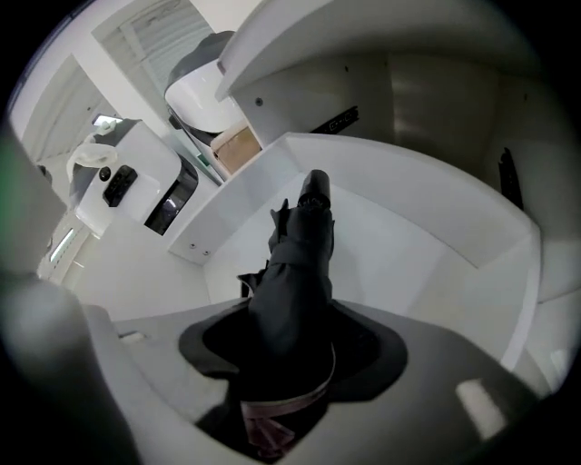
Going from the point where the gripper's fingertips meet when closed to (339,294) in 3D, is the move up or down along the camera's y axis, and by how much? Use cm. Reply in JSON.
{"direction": "down", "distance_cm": 2.3}

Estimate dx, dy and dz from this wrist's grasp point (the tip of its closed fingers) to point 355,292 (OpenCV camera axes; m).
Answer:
(0.081, 0.019, 0.038)

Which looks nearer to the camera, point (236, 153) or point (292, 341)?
point (292, 341)

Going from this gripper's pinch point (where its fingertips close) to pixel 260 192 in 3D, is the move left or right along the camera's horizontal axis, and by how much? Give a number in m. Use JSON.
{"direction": "left", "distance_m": 0.054}

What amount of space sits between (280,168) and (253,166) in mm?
57

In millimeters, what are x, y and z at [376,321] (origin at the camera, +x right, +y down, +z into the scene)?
(48, 51, 62)

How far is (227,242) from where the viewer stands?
10.71 inches

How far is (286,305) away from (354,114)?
18.52 inches

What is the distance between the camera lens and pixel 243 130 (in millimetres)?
281

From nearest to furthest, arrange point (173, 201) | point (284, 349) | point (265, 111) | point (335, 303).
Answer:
point (284, 349) < point (335, 303) < point (265, 111) < point (173, 201)

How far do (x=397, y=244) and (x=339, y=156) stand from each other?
5.36 inches

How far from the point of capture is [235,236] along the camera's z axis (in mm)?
271

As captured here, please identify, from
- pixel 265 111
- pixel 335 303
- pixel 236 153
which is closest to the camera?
pixel 335 303

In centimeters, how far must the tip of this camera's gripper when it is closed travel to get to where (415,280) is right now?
15.1

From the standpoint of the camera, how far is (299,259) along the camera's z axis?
0.313 feet

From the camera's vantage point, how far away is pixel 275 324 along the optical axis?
0.244 feet

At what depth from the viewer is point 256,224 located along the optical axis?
10.34 inches

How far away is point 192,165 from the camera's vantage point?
1.800 ft

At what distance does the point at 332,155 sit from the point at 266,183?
13.7 cm

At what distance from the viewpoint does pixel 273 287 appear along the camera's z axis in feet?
0.281

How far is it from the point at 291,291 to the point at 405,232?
6.61 inches

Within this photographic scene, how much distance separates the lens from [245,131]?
0.934 ft

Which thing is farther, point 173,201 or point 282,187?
point 173,201

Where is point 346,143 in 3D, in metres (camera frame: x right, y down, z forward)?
(0.064, -0.104, 0.138)

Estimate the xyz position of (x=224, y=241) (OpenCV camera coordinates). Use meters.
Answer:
(-0.142, 0.020, 0.273)

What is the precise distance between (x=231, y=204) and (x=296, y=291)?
0.213 metres

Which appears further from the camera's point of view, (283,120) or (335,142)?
(283,120)
